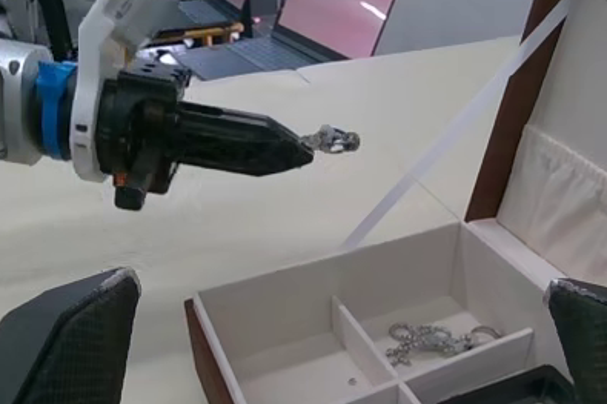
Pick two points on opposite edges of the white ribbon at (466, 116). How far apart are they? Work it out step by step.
Physical size ~ 16.7 cm
Edge pixels: (347, 249), (569, 3)
Size in pixels = sqrt((569 - 347)**2 + (249 - 3)**2) = 331 px
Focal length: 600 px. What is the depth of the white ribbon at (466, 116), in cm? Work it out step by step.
Distance = focal length * physical size / size in pixels = 600 * 16.7 / 331 = 30.3 cm
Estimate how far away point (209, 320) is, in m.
0.282
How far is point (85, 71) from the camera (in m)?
0.280
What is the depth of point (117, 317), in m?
0.091
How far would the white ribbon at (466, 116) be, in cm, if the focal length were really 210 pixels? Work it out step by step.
Distance = focal length * physical size / size in pixels = 210 * 16.7 / 331 = 10.6 cm
